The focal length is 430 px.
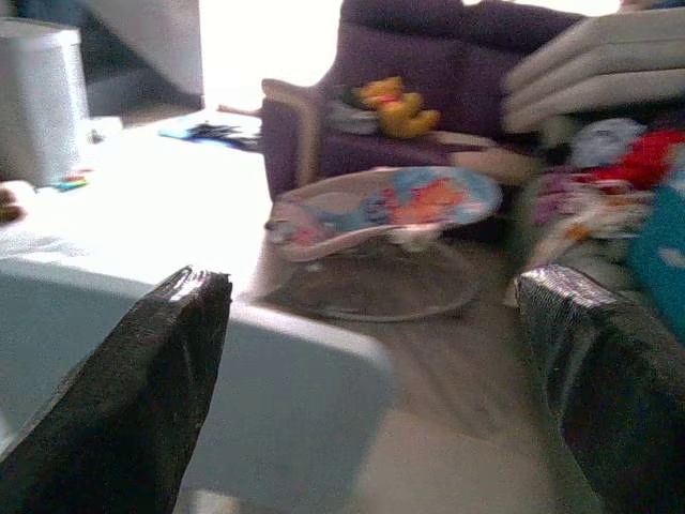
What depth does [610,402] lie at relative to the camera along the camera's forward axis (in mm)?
70

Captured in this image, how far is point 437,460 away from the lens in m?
0.94

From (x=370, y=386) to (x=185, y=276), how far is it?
0.27 meters

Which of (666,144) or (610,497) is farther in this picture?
(666,144)

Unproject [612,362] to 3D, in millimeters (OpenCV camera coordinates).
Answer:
(44, 18, 70)

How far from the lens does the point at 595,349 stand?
0.240 ft

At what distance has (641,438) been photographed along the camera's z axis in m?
0.07

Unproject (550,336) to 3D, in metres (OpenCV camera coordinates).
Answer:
(0.042, 0.017, 0.087)

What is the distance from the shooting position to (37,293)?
13.71 inches

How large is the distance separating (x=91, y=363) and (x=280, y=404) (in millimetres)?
305

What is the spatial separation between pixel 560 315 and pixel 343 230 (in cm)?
129.8

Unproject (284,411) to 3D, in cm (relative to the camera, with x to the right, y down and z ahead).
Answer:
(-4.5, 12.8, 35.1)

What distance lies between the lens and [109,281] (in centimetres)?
34.9

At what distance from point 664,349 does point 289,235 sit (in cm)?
118.9

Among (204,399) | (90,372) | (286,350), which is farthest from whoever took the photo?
(286,350)

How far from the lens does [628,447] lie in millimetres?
67

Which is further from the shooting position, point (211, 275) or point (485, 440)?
point (485, 440)

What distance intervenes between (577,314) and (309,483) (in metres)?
0.37

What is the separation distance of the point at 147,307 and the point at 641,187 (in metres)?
1.16

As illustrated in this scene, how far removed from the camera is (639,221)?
0.90 meters

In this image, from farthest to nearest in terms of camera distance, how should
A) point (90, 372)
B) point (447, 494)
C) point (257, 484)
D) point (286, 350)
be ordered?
point (447, 494) > point (257, 484) > point (286, 350) > point (90, 372)

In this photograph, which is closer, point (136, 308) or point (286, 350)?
point (136, 308)

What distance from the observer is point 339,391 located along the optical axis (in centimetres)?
33.5
